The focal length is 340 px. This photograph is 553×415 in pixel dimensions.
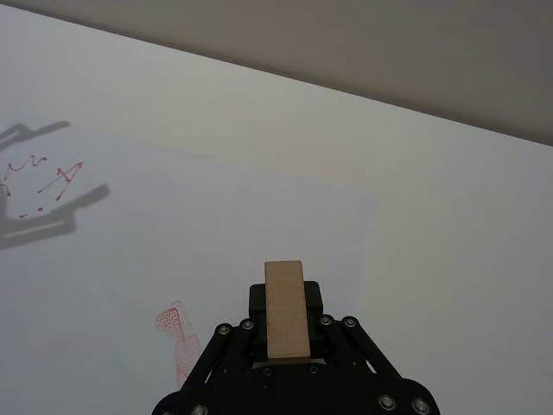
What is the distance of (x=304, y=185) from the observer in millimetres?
221

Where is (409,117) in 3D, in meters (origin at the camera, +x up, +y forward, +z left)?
(0.070, 0.262, -0.101)

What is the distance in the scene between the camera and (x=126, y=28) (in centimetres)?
33.1

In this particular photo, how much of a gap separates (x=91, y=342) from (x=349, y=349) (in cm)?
12.7

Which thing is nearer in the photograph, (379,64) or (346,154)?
(346,154)

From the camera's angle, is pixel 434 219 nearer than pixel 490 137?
Yes

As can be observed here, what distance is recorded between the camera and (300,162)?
230 mm

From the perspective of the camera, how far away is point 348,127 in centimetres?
25.1

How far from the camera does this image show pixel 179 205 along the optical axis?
209 millimetres

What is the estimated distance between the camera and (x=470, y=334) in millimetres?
176

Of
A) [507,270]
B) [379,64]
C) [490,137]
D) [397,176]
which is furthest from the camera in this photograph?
[379,64]

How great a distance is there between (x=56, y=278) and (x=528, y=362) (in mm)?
250

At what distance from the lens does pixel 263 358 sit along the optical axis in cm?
13.9

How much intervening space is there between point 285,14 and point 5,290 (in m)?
0.277

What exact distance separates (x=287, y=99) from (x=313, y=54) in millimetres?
67

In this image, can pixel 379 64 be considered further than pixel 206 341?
Yes

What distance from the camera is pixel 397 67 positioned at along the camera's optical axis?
285 millimetres

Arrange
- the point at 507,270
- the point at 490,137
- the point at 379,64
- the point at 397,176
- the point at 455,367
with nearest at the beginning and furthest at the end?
the point at 455,367, the point at 507,270, the point at 397,176, the point at 490,137, the point at 379,64

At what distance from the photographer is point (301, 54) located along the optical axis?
0.303 meters

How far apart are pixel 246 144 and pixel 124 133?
0.282ft

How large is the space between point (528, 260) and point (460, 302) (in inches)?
2.14

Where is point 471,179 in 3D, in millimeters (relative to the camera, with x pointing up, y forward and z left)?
(19, 230, -132)

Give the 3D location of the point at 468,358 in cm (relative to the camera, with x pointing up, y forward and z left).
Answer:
(-7.6, 17.0, -9.6)
